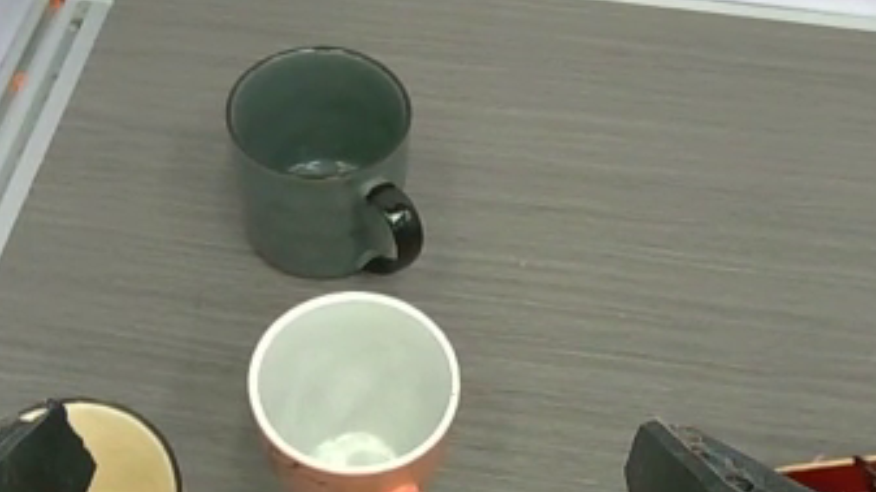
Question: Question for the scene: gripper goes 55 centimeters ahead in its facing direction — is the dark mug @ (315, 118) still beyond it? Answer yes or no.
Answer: No

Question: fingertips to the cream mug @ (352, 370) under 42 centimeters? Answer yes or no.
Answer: Yes

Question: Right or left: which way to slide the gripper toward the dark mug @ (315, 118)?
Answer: Left

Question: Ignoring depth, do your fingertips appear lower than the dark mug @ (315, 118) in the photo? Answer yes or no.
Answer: Yes

